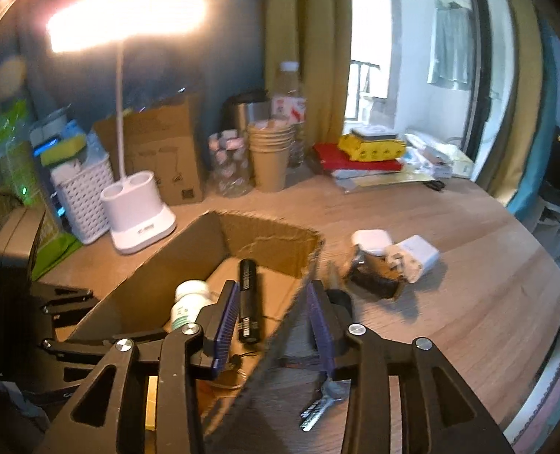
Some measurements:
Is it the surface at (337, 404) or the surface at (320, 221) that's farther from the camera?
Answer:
the surface at (320, 221)
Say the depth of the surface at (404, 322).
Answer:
19.3 cm
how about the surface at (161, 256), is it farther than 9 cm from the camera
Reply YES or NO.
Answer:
YES
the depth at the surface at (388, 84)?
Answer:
170.7 cm
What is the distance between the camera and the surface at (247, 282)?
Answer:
21.1 cm
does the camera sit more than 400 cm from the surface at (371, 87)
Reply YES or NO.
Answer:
NO
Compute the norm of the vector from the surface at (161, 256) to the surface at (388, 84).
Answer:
237.5 cm
